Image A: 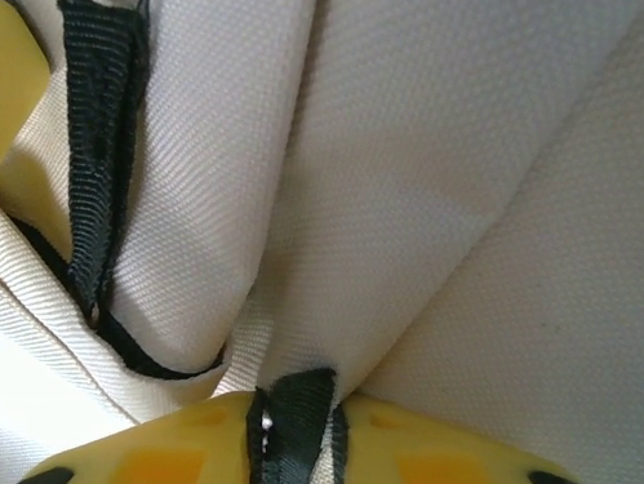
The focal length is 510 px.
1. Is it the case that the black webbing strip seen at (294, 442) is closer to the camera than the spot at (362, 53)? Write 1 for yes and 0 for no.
0
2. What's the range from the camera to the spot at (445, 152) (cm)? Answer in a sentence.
From the lens, the spot at (445, 152) is about 5.9 cm away.
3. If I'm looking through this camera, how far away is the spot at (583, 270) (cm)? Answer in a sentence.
Measured from the camera, the spot at (583, 270) is 6.5 cm away.
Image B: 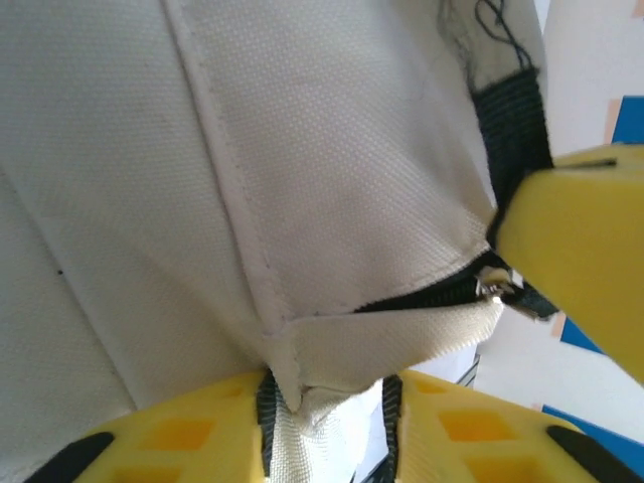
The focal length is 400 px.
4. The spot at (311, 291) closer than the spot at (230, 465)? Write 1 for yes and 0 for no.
0
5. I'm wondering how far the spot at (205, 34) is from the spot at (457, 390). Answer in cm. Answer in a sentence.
Going straight from the spot at (457, 390) to the spot at (205, 34) covers 8.1 cm.
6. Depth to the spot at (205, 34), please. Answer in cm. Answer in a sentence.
Relative to the camera, the spot at (205, 34) sits at a depth of 7.0 cm.
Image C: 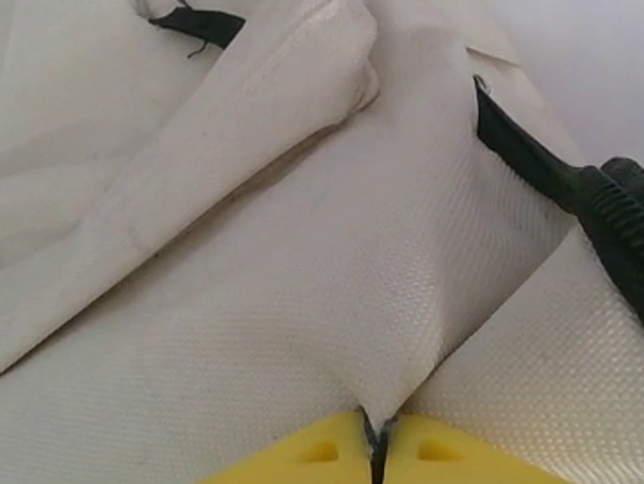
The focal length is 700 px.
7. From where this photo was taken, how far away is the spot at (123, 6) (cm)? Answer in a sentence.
Judging by eye, the spot at (123, 6) is 26.8 cm from the camera.
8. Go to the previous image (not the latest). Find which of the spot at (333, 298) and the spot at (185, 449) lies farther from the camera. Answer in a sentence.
Of the spot at (333, 298) and the spot at (185, 449), the one sitting further away is the spot at (333, 298).
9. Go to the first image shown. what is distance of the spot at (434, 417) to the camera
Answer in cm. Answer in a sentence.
The camera sees the spot at (434, 417) at a depth of 8.1 cm.
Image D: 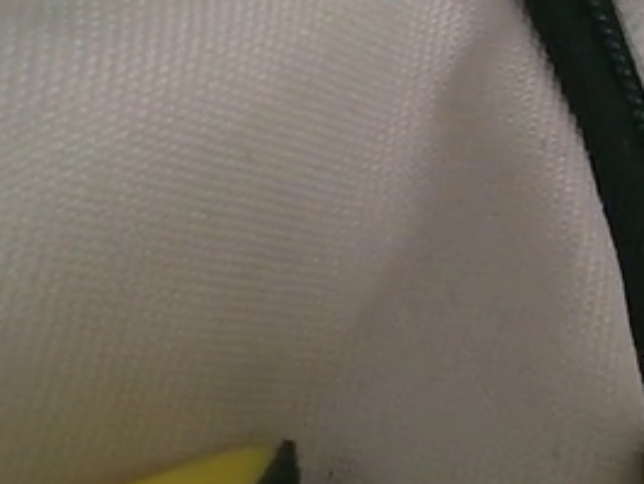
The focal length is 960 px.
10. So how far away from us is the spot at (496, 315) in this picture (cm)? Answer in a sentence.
The distance from the camera to the spot at (496, 315) is 9.7 cm.
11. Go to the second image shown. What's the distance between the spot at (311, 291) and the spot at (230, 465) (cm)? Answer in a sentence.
A straight line from the spot at (311, 291) to the spot at (230, 465) would be 4.0 cm long.
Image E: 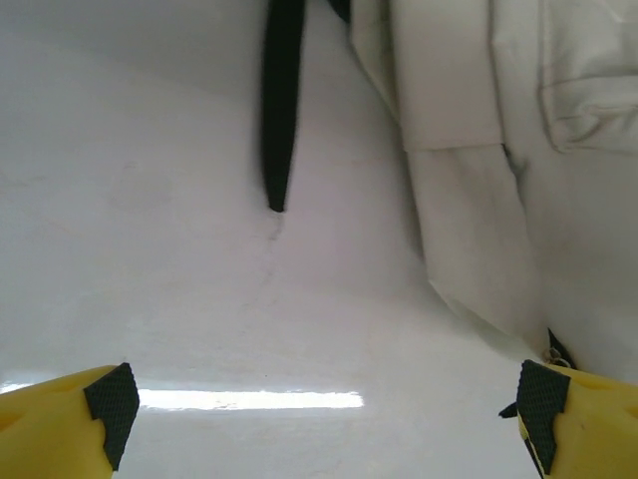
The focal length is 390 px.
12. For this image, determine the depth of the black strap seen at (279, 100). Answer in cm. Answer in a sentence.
Looking through the camera, the black strap seen at (279, 100) is about 20.3 cm away.
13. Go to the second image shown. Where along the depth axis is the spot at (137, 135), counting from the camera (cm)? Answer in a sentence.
Looking through the camera, the spot at (137, 135) is about 7.0 cm away.
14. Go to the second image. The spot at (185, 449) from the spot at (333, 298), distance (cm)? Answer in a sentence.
Between the spot at (185, 449) and the spot at (333, 298), the distance is 4.2 cm.
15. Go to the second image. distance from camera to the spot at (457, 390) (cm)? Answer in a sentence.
The estimated depth of the spot at (457, 390) from the camera is 7.7 cm.
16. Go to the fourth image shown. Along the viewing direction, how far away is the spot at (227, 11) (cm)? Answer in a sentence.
The spot at (227, 11) has a depth from the camera of 9.8 cm.
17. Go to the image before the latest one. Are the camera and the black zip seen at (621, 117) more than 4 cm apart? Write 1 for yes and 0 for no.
1
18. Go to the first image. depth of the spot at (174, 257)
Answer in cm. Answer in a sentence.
Judging by eye, the spot at (174, 257) is 7.2 cm from the camera.
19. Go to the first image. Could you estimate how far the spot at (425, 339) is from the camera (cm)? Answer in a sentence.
The distance from the camera to the spot at (425, 339) is 7.5 cm.
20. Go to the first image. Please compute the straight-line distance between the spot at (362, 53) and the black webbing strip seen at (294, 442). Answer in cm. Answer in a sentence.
The 3D distance between the spot at (362, 53) and the black webbing strip seen at (294, 442) comes to 5.9 cm.
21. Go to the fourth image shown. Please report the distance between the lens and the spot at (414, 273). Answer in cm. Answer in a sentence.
Measured from the camera, the spot at (414, 273) is 10.4 cm away.
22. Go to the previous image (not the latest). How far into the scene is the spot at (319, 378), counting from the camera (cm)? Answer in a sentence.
In camera coordinates, the spot at (319, 378) has a depth of 10.4 cm.
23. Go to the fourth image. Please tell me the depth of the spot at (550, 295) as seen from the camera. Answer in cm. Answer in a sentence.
Judging by eye, the spot at (550, 295) is 9.4 cm from the camera.
